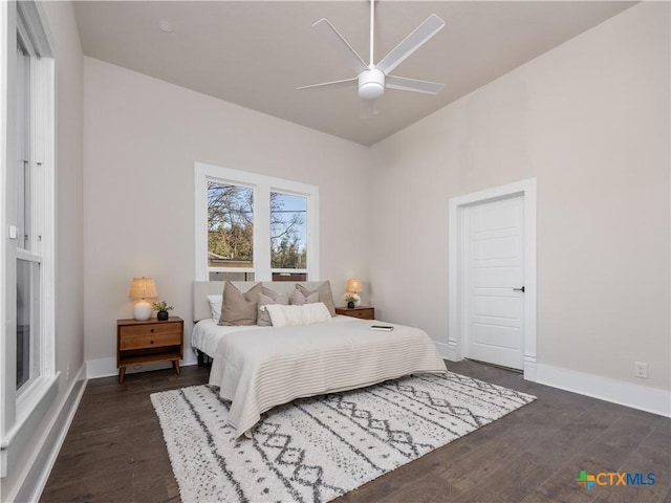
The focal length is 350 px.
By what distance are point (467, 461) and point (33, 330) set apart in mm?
2490

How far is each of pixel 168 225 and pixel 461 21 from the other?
11.8ft

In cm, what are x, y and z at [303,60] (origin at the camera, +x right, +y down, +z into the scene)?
(-33, -196, 357)

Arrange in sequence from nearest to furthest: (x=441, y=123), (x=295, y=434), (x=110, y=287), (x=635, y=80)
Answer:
(x=295, y=434) < (x=635, y=80) < (x=110, y=287) < (x=441, y=123)

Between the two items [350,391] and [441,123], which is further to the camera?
[441,123]

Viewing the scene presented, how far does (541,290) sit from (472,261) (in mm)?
1005

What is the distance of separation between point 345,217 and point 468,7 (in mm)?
3167

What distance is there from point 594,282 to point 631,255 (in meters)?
0.36

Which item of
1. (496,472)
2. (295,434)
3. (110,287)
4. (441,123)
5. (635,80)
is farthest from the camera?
(441,123)

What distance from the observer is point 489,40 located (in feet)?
10.7

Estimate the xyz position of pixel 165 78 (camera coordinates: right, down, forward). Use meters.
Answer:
(-1.93, -1.97, 3.96)

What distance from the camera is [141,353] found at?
366 cm

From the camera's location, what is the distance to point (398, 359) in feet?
10.3

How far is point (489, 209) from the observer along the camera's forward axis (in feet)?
13.7

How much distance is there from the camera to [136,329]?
339cm

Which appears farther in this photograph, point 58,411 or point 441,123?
point 441,123

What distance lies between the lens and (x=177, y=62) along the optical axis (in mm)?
3648

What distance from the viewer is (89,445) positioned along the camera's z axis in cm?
212

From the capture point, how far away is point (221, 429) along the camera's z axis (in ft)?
7.63

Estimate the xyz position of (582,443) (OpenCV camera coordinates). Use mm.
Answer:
(1552, 1209, 2191)

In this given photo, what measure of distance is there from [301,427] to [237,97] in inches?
150

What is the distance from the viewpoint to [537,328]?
3.50 metres

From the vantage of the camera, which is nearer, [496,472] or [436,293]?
[496,472]
